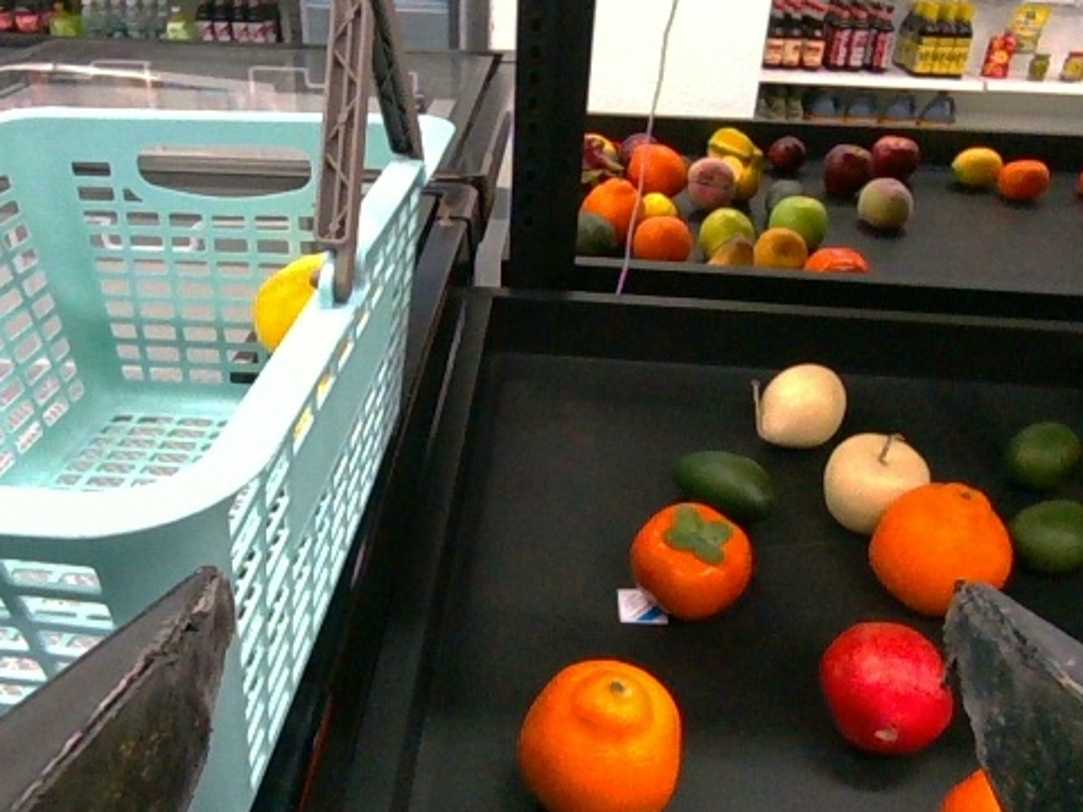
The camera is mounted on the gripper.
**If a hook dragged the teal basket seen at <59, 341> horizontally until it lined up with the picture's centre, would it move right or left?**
Right

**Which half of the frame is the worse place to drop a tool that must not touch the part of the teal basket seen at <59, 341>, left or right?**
Left

